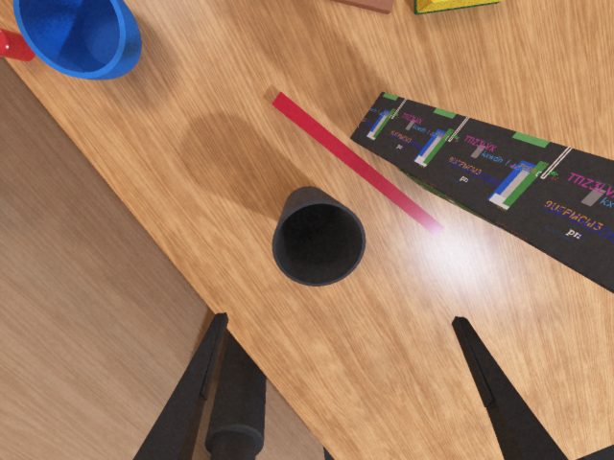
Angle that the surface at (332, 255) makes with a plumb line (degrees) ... 7
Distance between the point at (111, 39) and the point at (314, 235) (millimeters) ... 266
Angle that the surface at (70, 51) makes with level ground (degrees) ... 74
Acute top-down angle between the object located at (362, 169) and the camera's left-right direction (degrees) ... 38
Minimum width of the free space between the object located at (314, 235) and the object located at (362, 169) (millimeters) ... 37
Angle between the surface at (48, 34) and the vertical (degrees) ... 7
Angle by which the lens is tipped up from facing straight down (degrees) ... 22
